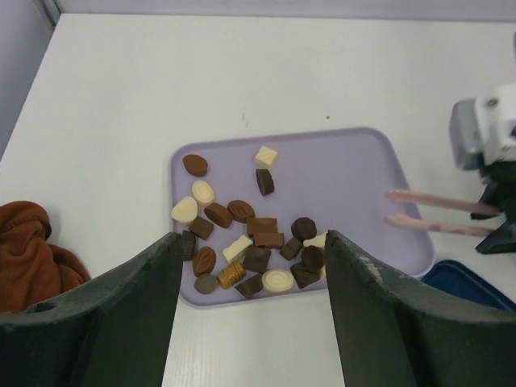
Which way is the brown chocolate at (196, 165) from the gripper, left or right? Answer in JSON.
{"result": "left"}
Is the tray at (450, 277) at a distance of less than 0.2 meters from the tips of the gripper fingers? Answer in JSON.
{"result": false}
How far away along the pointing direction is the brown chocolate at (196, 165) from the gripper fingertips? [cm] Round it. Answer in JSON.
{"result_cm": 24}
